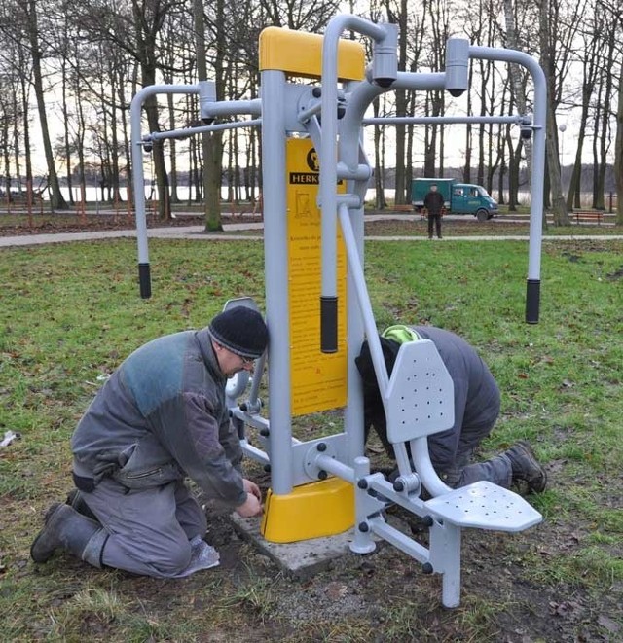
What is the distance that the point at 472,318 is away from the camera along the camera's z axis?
7.52 meters

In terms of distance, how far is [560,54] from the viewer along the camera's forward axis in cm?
2923

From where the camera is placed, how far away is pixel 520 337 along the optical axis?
6.79m

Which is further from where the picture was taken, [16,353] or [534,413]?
[16,353]

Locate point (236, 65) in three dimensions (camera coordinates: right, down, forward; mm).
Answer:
(-1842, -6252, 17562)

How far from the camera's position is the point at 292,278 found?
10.4ft

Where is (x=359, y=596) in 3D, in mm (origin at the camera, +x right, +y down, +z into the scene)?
(184, 1054, 2752)

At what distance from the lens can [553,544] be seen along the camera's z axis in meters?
3.17

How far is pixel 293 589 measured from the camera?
2834 mm

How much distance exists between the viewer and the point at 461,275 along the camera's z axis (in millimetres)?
10477

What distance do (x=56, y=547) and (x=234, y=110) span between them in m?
2.10

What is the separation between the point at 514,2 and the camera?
21359 millimetres

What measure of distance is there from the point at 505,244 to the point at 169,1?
10.2m

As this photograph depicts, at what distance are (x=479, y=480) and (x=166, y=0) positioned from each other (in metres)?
17.4

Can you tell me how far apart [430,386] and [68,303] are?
671cm

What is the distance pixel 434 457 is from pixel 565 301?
5.86 metres

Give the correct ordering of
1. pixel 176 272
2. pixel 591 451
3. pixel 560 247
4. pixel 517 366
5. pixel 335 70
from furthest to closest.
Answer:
pixel 560 247
pixel 176 272
pixel 517 366
pixel 591 451
pixel 335 70

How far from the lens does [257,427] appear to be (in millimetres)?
3803

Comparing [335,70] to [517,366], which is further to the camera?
[517,366]

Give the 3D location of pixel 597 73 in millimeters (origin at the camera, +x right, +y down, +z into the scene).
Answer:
(12248, -10641, 30828)

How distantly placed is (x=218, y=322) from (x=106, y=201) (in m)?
50.4

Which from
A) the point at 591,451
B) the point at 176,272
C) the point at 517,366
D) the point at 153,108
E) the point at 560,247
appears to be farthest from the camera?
the point at 153,108

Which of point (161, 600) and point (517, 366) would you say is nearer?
point (161, 600)
